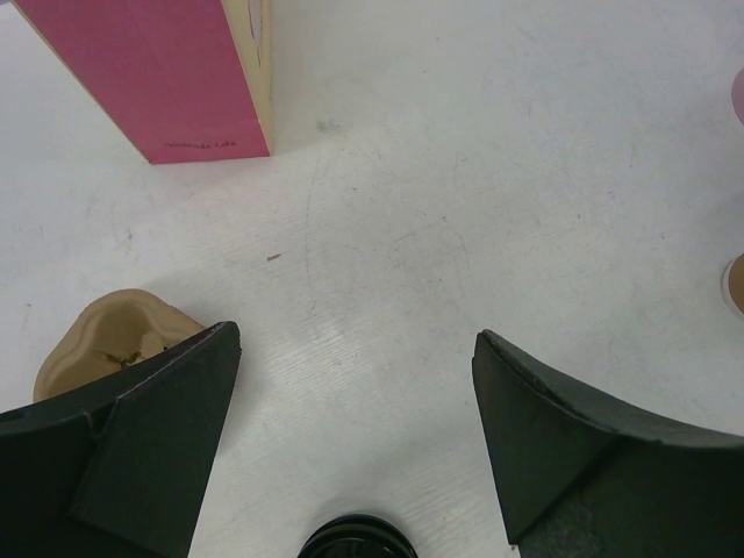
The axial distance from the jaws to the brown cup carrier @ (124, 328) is nine centimetres.
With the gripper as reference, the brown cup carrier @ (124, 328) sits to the left.
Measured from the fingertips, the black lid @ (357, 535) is twenty-one centimetres away.
